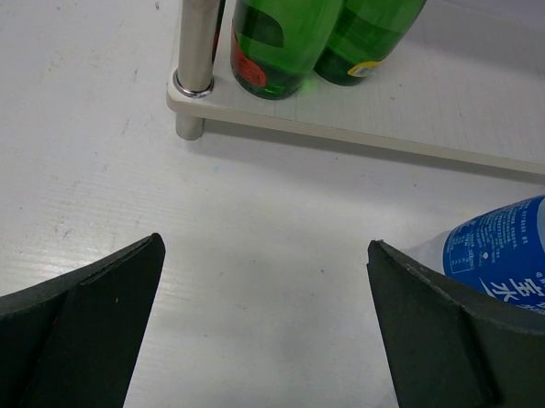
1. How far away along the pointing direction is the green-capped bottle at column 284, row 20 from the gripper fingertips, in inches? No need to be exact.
6 in.
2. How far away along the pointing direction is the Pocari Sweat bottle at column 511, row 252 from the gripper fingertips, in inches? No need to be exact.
1 in.
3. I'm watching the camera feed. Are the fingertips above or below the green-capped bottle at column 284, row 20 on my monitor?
Below.
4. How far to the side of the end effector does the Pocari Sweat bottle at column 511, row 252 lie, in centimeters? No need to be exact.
Right 13 cm.
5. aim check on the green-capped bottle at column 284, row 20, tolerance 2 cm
No.
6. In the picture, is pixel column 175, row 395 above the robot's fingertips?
No.
